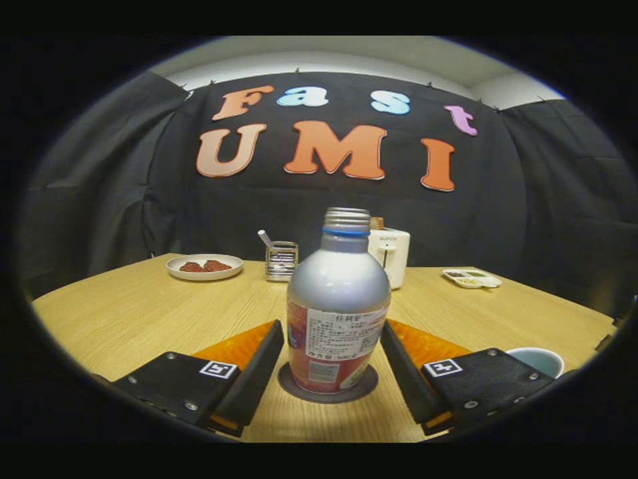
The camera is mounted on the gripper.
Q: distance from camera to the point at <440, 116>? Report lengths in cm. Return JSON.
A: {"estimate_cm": 69.4}
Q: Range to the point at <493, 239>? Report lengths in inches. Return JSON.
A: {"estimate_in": 28.8}
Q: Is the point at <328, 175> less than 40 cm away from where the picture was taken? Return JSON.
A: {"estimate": false}
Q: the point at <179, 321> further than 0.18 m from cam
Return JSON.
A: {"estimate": true}
